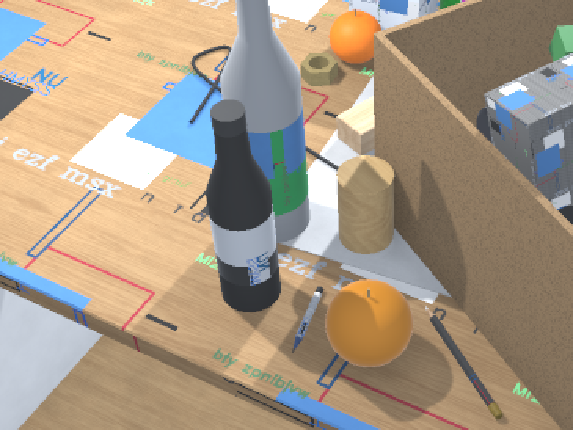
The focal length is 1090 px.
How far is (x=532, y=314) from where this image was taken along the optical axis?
92.5 cm

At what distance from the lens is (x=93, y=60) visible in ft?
4.56

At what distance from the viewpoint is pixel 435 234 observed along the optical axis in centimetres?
105.3

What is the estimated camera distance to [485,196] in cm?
92.7

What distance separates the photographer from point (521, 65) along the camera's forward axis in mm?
1131

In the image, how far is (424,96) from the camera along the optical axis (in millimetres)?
967

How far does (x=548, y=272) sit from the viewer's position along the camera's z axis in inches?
34.37

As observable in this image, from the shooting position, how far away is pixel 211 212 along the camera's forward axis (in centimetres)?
99.9

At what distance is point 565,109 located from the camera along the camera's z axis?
86.2 centimetres
